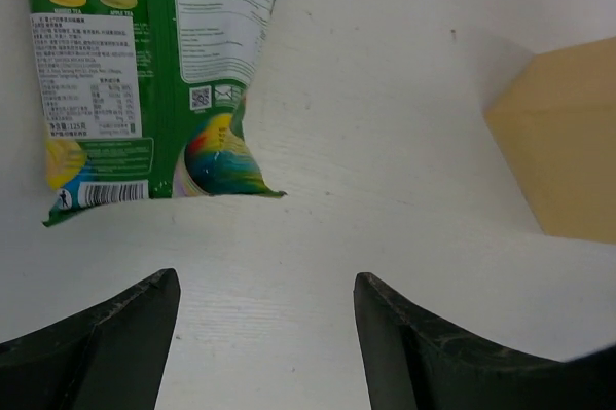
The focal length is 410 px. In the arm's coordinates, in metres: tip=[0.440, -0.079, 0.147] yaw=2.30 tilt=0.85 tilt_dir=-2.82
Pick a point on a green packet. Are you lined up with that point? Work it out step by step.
Green packet: pixel (146, 66)
Going straight down, the gripper lands at: (193, 238)
Error right in the picture ≈ -0.029 m
Error up in the picture ≈ 0.096 m
Picture right, in the arm's axes = (cos(yaw), sin(yaw)) = (cos(2.30), sin(2.30)) = (-0.666, 0.746)
Picture up, in the arm's axes = (-sin(yaw), cos(yaw)) = (-0.746, -0.666)
Move = error right * picture right + error up * picture up = -0.029 * (-0.666, 0.746) + 0.096 * (-0.746, -0.666) = (-0.052, -0.086) m
Target = tip + move = (0.440, -0.079) + (-0.052, -0.086) = (0.388, -0.165) m
Distance to move = sqrt((-0.052)^2 + (-0.086)^2) = 0.100 m
Lined up (within 0.02 m)? 0.100 >= 0.02, so no
